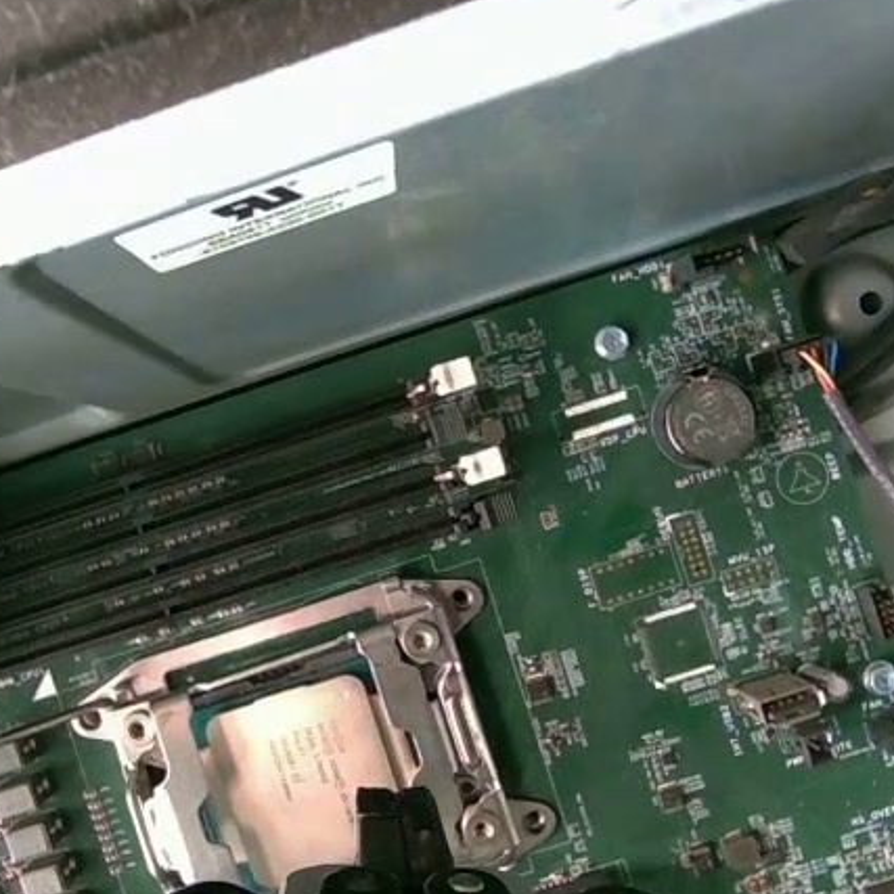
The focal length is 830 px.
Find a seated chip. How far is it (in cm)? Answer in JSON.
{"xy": [675, 637], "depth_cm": 19.5}
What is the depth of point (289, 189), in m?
0.086
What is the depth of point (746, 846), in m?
0.194
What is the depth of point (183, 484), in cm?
19.7
